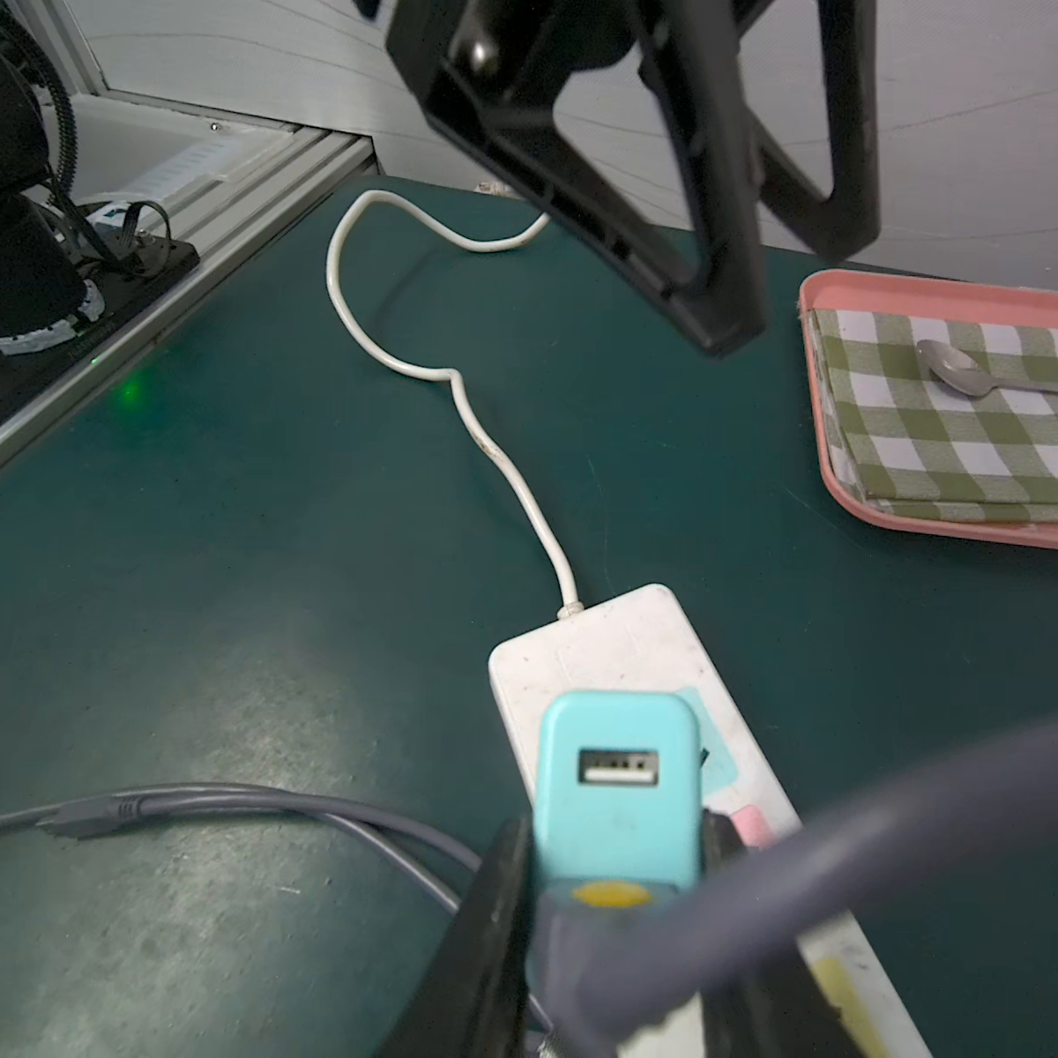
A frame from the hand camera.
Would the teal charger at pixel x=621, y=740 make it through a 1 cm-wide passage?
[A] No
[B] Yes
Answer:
A
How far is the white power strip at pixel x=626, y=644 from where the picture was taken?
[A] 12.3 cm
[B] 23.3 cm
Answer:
B
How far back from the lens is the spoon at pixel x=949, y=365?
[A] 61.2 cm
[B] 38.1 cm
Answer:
B
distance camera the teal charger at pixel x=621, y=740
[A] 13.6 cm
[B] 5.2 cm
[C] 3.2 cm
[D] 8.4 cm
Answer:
D
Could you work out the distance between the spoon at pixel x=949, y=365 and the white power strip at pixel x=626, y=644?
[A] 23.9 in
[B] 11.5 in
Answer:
B
